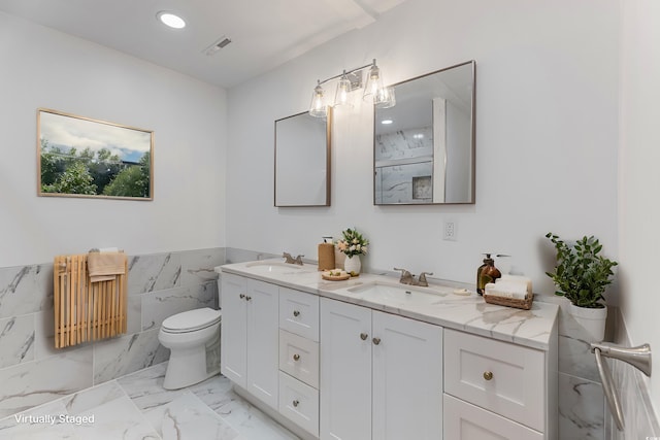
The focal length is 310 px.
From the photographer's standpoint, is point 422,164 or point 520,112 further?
point 422,164

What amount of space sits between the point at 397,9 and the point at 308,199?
1359 millimetres

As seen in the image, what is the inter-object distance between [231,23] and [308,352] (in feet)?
7.01

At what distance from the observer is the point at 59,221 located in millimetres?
2203

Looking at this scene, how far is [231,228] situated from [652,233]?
9.78 ft

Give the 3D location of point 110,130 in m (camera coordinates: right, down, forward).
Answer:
(-1.72, -0.70, 2.43)

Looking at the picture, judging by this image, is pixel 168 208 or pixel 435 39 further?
pixel 168 208

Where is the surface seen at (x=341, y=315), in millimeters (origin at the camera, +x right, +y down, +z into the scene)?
(58, 470, 1522)

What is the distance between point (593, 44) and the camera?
4.30 ft

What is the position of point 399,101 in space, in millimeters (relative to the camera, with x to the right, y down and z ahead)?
(422, -719, 1883)

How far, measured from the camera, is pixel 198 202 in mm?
2984

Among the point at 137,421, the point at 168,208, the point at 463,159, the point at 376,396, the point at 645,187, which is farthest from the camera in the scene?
the point at 168,208

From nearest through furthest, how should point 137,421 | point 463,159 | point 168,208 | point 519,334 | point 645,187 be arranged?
point 645,187 < point 519,334 < point 463,159 < point 137,421 < point 168,208

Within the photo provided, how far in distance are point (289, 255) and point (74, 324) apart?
5.12 ft

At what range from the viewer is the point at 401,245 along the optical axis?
190 centimetres

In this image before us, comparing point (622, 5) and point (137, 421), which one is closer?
point (622, 5)

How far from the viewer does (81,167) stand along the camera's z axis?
2.29m

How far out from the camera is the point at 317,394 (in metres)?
1.63

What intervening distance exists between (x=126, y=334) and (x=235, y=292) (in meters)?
1.16

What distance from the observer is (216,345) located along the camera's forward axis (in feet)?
8.93

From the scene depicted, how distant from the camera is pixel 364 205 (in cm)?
209

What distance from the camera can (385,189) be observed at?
1950 millimetres

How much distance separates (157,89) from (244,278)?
1895mm
